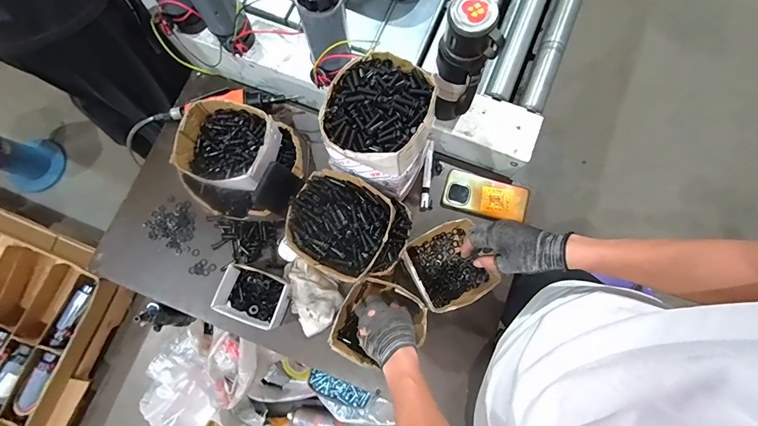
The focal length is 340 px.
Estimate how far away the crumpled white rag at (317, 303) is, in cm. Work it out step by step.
Edges: (294, 259), (330, 325)
True size parallel to the image plane ≈ 14.2 cm
Size in pixels = sqrt((330 - 294)^2 + (325 - 259)^2) = 75 px
Depth = focal length * true size / size in pixels = 340 * 14.2 / 75 = 64.4 cm
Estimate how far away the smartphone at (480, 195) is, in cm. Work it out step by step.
Edges: (444, 187), (526, 209)
True size parallel to the image plane ≈ 17.2 cm
Size in pixels = sqrt((526 - 444)^2 + (209 - 187)^2) = 85 px
Depth = focal length * true size / size in pixels = 340 * 17.2 / 85 = 68.8 cm
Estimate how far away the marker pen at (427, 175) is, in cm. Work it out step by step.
Edges: (428, 141), (425, 211)
True size parallel to the image plane ≈ 14.3 cm
Size in pixels = sqrt((428 - 425)^2 + (211 - 141)^2) = 70 px
Depth = focal length * true size / size in pixels = 340 * 14.3 / 70 = 69.5 cm
